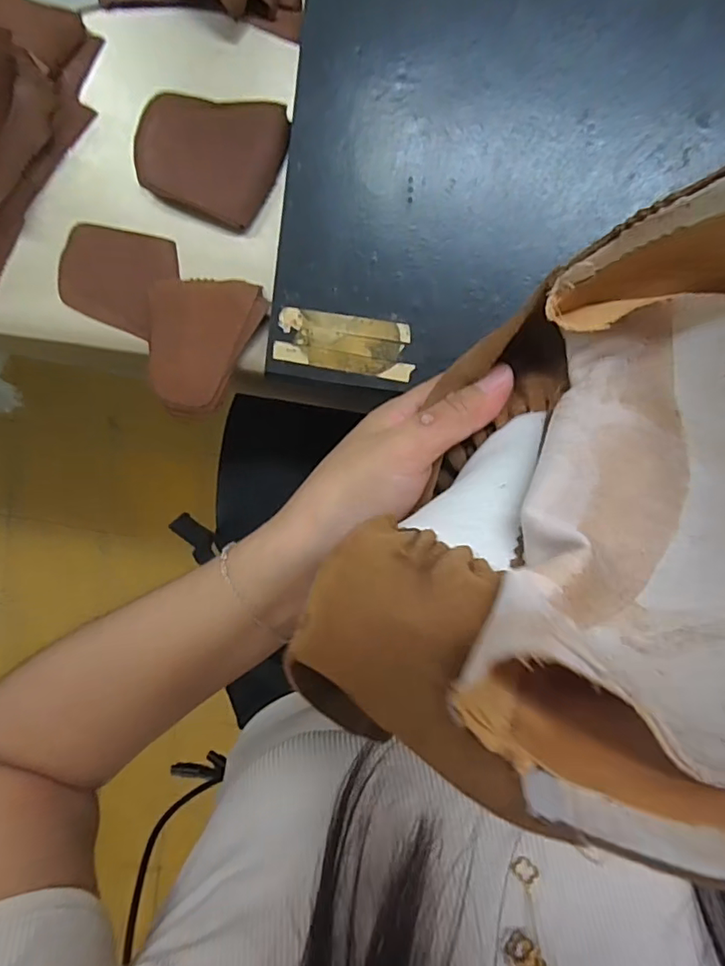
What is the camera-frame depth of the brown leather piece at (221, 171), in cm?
31.5
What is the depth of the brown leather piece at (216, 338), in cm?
33.0
